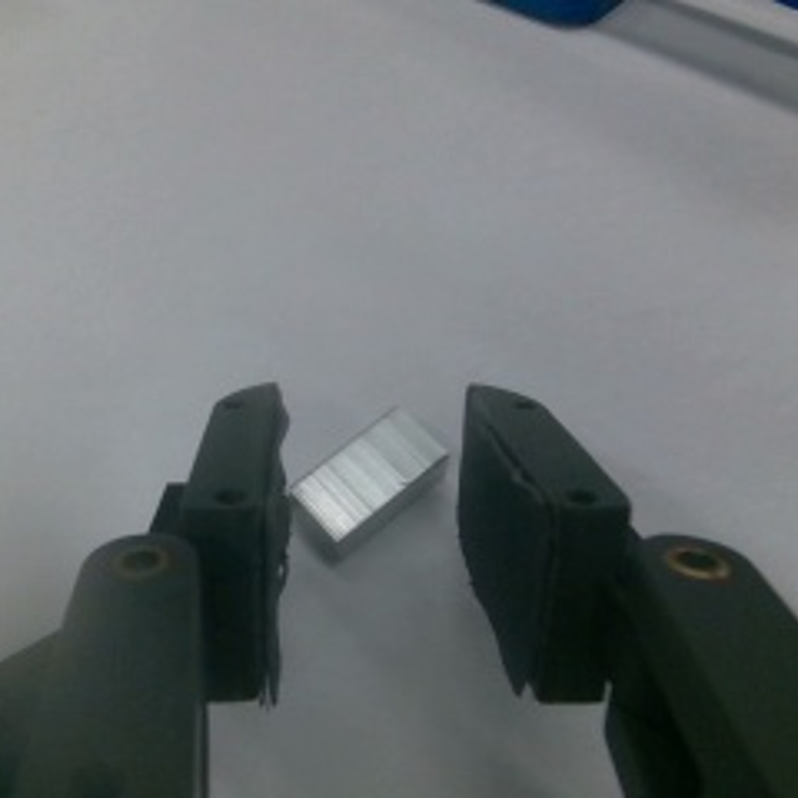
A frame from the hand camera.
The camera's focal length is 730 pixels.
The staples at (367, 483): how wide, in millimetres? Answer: 14 millimetres
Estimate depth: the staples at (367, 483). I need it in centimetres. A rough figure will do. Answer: 12 centimetres
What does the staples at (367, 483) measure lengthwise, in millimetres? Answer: 26 millimetres
